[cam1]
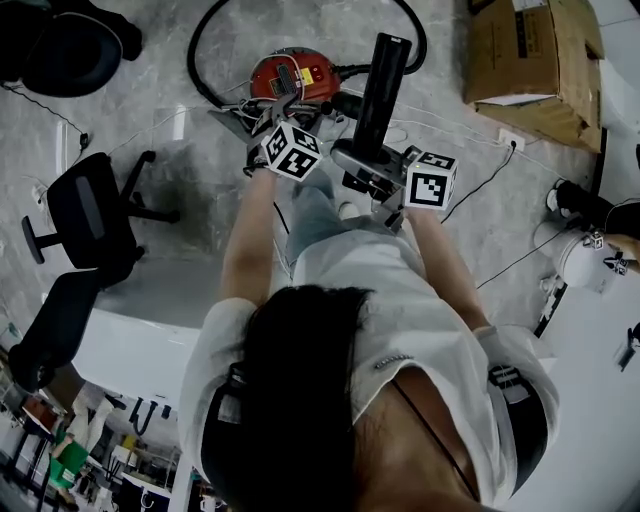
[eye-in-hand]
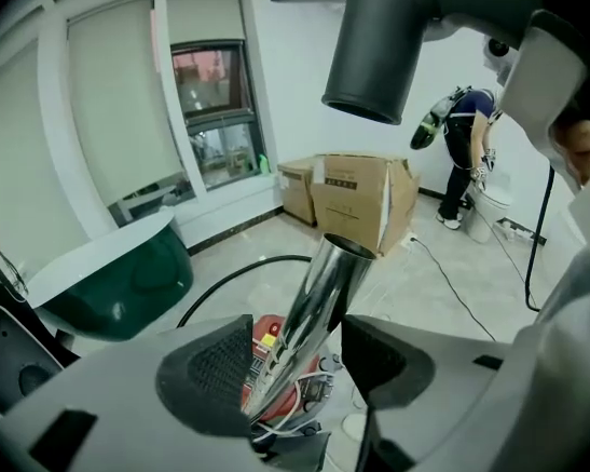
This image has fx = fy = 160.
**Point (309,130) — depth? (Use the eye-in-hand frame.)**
157 cm.

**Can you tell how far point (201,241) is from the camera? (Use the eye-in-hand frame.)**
Estimated at 140 cm.

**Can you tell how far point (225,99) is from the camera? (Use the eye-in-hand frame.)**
Around 124 cm.

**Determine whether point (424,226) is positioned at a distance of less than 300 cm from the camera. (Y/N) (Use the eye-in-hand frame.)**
Y

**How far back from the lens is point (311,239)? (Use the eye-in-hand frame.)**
Maybe 135 cm.

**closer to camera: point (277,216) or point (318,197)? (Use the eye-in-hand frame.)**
Point (318,197) is in front.

